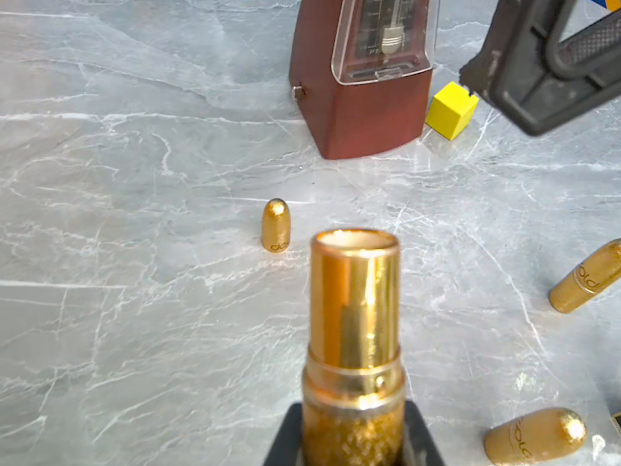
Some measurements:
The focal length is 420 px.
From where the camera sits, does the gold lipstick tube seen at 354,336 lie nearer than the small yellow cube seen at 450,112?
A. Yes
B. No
A. Yes
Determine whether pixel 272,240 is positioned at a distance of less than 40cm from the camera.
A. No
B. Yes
B. Yes
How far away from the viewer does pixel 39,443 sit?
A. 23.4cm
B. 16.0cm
A. 23.4cm
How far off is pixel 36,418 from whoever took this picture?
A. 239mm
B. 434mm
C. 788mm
A. 239mm
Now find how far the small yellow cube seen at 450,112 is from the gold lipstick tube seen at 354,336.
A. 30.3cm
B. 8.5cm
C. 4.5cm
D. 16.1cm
A. 30.3cm
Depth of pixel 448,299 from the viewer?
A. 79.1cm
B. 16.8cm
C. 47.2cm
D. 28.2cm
D. 28.2cm
